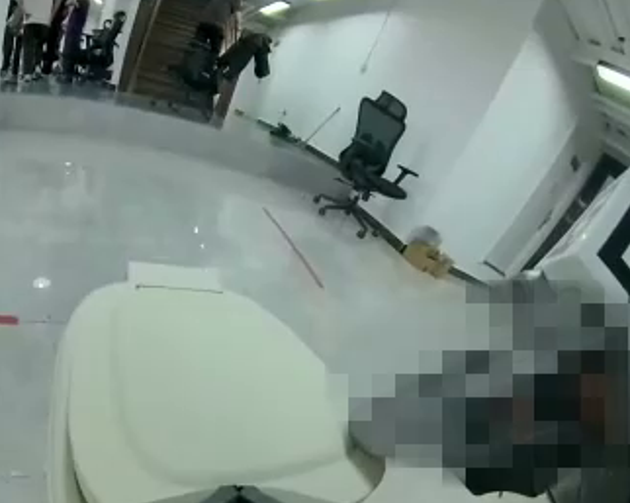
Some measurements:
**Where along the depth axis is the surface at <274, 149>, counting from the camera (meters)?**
2.858

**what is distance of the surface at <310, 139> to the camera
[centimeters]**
432.3

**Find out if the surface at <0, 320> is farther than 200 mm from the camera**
Yes.

